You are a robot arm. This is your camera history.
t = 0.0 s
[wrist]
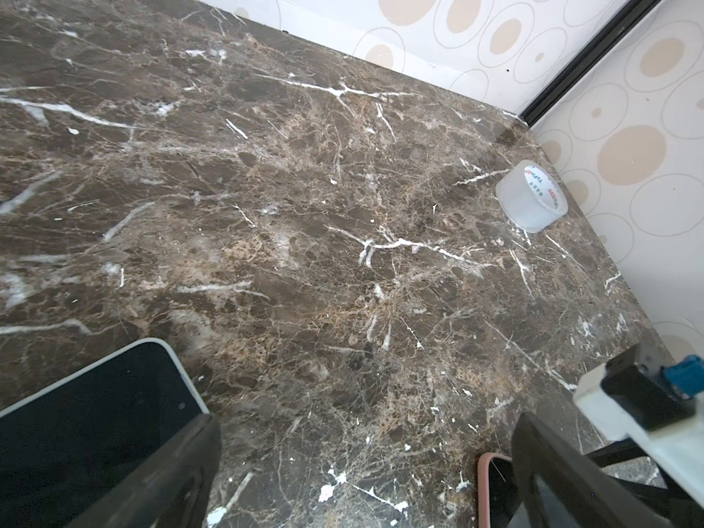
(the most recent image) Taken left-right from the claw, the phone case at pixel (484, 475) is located 9.8 centimetres to the right.
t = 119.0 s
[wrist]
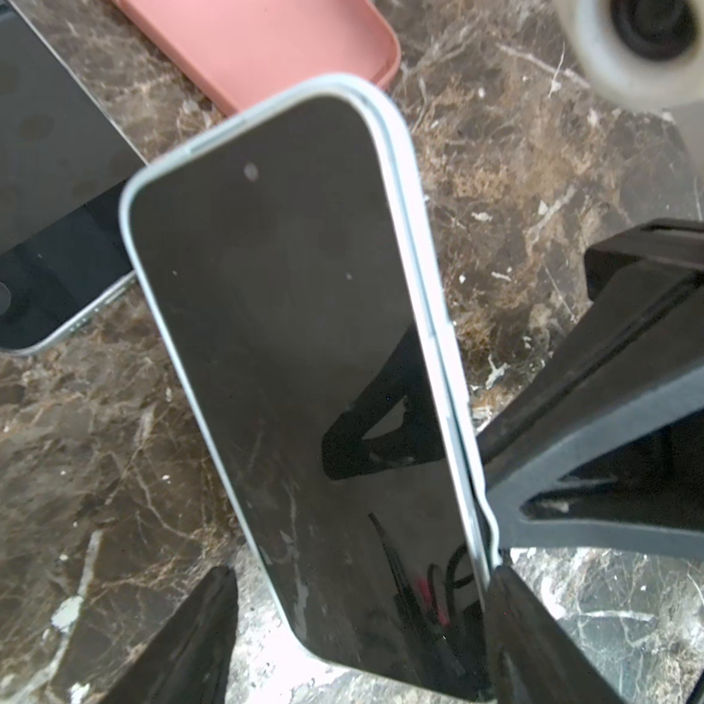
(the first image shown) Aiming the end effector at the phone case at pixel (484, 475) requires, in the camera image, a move down.
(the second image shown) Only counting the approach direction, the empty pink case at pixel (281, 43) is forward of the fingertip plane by 13.2 centimetres.
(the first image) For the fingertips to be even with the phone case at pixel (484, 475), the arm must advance 7.7 centimetres.
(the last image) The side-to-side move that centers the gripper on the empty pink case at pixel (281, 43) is 2.8 centimetres to the left.
